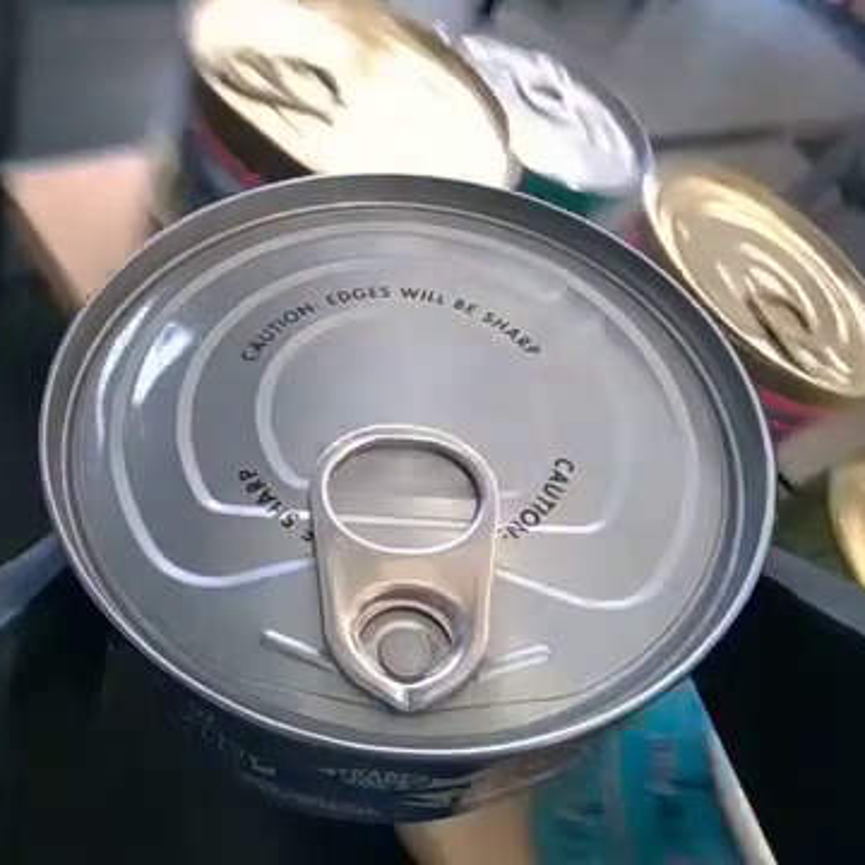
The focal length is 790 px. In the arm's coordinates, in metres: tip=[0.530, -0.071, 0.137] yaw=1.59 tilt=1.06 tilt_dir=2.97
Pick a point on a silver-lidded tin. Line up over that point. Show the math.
Silver-lidded tin: pixel (407, 457)
Spot straight below the gripper: (406, 561)
Gap right in the picture ≈ -0.010 m
Gap up in the picture ≈ -0.001 m
Picture right, in the arm's axes = (cos(yaw), sin(yaw)) = (cos(1.59), sin(1.59)) = (-0.019, 1.000)
Picture up, in the arm's axes = (-sin(yaw), cos(yaw)) = (-1.000, -0.019)
Move = gap right · picture right + gap up · picture up = -0.010 · (-0.019, 1.000) + (-0.001) · (-1.000, -0.019) = (0.001, -0.010) m
Goal = tip + move = (0.530, -0.071) + (0.001, -0.010) = (0.531, -0.081) m
Length of the move = √(0.001² + (-0.010)²) = 0.010 m
Lined up before moving (within 0.02 m)? 0.010 < 0.02, so yes
